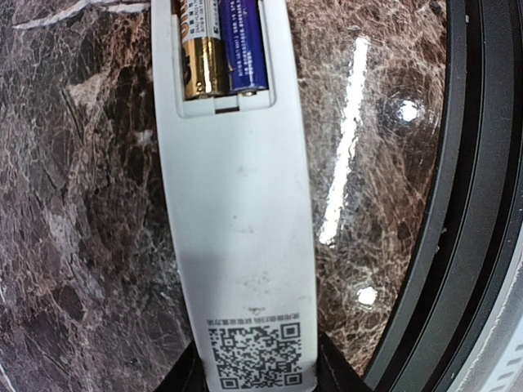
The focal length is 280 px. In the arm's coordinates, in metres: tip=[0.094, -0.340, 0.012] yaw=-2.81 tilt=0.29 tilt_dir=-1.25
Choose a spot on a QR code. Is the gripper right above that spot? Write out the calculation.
QR code: pixel (257, 356)
Where the gripper would land: (261, 345)
Gap right in the picture ~ -0.001 m
Gap up in the picture ~ 0.012 m, after correcting for the viewing angle (in raw pixels, the point is below the landing spot)
Picture right, in the arm's axes = (cos(yaw), sin(yaw)) = (cos(-2.81), sin(-2.81)) = (-0.946, -0.326)
Picture up, in the arm's axes = (-sin(yaw), cos(yaw)) = (0.326, -0.946)
Move = gap right * picture right + gap up * picture up = -0.001 * (-0.946, -0.326) + 0.012 * (0.326, -0.946) = (0.005, -0.011) m
Goal = tip + move = (0.094, -0.340) + (0.005, -0.011) = (0.099, -0.351) m
Distance to move = sqrt(0.005**2 + (-0.011)**2) = 0.012 m
Lined up (within 0.02 m)? 0.012 < 0.02, so yes
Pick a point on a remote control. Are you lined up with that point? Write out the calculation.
Remote control: pixel (233, 204)
Where the gripper would land: (261, 345)
Gap right in the picture ~ -0.006 m
Gap up in the picture ~ 0.056 m
Picture right, in the arm's axes = (cos(yaw), sin(yaw)) = (cos(-2.81), sin(-2.81)) = (-0.946, -0.326)
Picture up, in the arm's axes = (-sin(yaw), cos(yaw)) = (0.326, -0.946)
Move = gap right * picture right + gap up * picture up = -0.006 * (-0.946, -0.326) + 0.056 * (0.326, -0.946) = (0.024, -0.051) m
Goal = tip + move = (0.094, -0.340) + (0.024, -0.051) = (0.118, -0.391) m
Distance to move = sqrt(0.024**2 + (-0.051)**2) = 0.056 m
Lined up (within 0.02 m)? 0.056 >= 0.02, so no
